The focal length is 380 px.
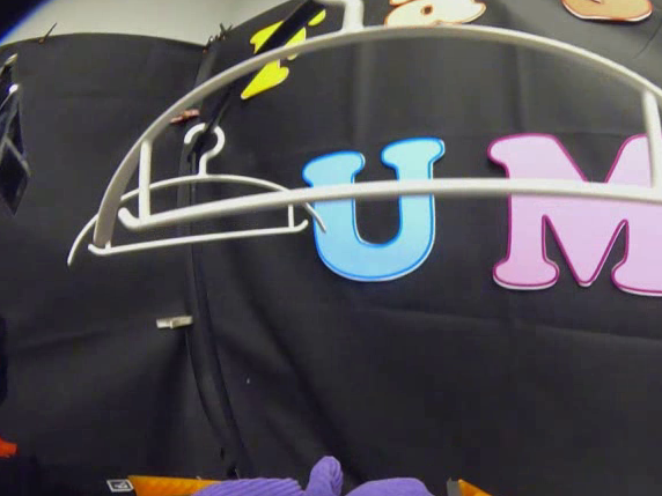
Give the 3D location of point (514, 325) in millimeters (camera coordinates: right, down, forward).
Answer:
(314, 146, 568)

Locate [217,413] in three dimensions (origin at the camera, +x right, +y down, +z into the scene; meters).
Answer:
(-0.390, 0.555, 1.027)

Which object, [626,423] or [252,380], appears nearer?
[626,423]

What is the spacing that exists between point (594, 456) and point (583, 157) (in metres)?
0.624

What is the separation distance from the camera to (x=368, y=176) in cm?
73.1

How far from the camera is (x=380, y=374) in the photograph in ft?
2.429

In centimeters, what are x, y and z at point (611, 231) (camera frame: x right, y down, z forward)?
(43.5, -5.1, 46.7)

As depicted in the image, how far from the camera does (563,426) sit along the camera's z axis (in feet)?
1.626

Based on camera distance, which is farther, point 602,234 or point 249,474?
point 249,474

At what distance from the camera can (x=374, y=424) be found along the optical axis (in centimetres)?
75.7

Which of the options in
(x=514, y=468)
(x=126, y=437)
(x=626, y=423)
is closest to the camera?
(x=626, y=423)

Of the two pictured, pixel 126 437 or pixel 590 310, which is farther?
pixel 126 437

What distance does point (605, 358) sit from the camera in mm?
461

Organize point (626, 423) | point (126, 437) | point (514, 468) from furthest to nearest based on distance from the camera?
point (126, 437)
point (514, 468)
point (626, 423)

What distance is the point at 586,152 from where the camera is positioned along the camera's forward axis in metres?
0.489

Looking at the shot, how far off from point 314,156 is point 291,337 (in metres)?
0.486

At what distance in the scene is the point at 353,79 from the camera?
74.5 centimetres

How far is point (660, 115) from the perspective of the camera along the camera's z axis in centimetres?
39.8

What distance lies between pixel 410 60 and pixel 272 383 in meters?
0.953

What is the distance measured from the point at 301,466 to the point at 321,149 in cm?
97.8

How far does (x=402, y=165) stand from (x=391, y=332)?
1.229 ft

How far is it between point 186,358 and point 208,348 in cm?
49.8

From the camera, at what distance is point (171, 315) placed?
1037mm
